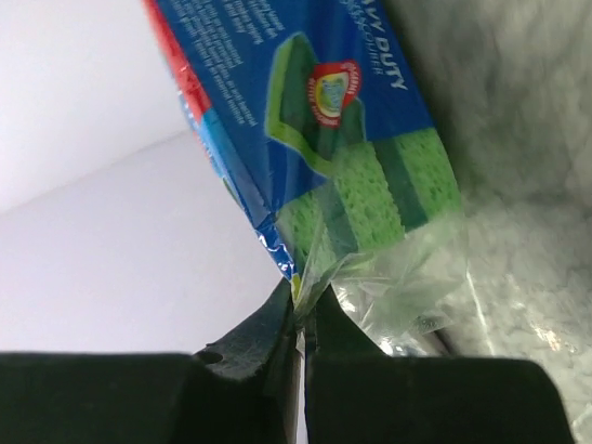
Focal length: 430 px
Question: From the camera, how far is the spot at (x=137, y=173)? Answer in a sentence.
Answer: Along the camera's viewing axis, the spot at (x=137, y=173) is 91.9 centimeters out.

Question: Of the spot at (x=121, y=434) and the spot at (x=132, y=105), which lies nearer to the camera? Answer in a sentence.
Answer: Out of the spot at (x=121, y=434) and the spot at (x=132, y=105), closest to the camera is the spot at (x=121, y=434).

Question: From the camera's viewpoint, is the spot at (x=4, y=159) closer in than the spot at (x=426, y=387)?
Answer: nope

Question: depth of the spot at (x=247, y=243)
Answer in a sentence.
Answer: From the viewpoint of this photo, the spot at (x=247, y=243) is 89.1 centimeters away.

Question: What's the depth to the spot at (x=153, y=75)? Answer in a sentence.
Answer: The camera sees the spot at (x=153, y=75) at a depth of 68.5 centimeters.

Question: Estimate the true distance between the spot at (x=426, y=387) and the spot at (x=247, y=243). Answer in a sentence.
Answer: As the crow flies, the spot at (x=426, y=387) to the spot at (x=247, y=243) is 86.7 centimeters.

